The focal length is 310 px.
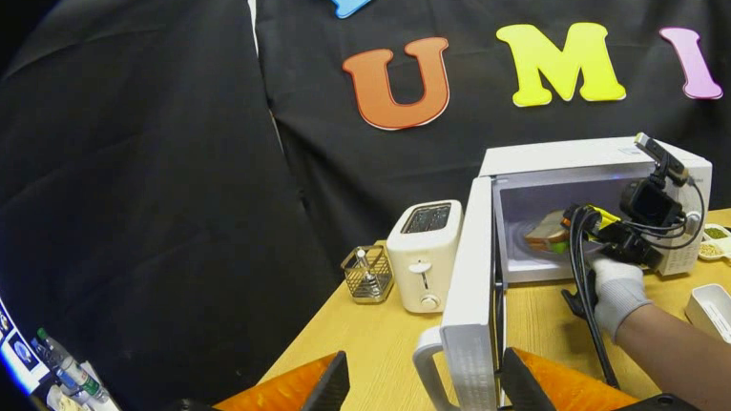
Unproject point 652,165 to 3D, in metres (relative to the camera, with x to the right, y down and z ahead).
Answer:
(0.426, -0.083, 0.307)

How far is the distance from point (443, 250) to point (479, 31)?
67.3 centimetres

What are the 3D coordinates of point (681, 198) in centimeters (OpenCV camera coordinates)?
(45.7, -2.4, 26.7)

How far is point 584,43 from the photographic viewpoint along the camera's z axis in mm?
559

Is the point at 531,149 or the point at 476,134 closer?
the point at 531,149

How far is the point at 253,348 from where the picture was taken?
2.478ft

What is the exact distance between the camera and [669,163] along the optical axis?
8.72 inches

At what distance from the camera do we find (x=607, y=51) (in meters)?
0.537

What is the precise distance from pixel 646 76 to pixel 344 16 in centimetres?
87.7

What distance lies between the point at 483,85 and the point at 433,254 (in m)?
0.551

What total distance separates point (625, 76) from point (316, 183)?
0.961 m

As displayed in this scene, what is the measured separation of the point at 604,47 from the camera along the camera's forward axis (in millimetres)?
536

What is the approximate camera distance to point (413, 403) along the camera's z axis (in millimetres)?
300

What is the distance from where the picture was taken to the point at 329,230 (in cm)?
93.4

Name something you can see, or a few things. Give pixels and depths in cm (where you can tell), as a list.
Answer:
- food (550, 234)
- microwave (600, 195)
- toaster (424, 253): 44.0 cm

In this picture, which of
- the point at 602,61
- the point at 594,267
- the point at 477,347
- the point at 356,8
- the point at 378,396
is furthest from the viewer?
the point at 356,8

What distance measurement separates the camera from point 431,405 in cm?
28.9

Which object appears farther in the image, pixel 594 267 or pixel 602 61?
pixel 602 61
